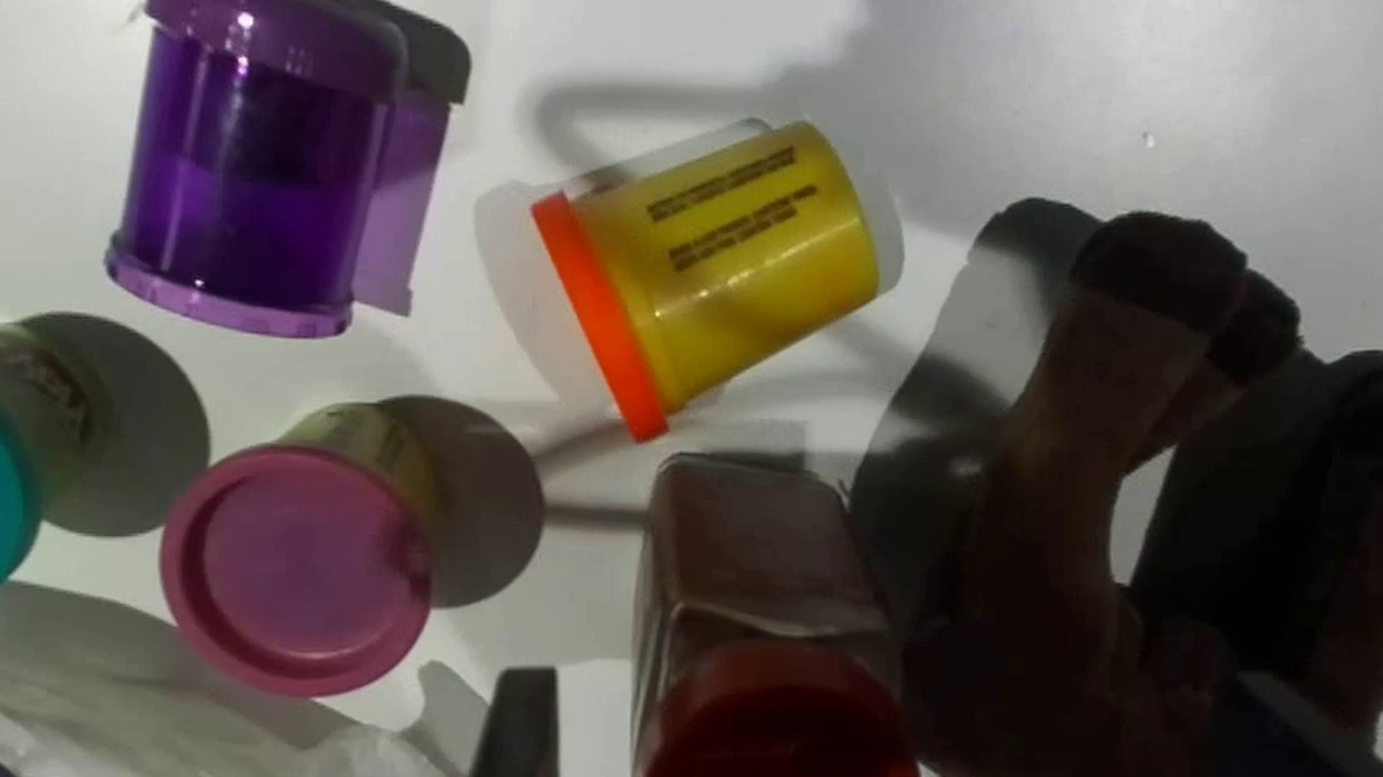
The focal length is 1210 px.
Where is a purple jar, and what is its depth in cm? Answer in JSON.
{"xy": [291, 119], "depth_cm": 21.3}
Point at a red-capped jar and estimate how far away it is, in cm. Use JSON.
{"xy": [774, 766], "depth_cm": 18.3}
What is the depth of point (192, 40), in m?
0.207
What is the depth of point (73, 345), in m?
0.266
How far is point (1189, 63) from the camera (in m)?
0.246
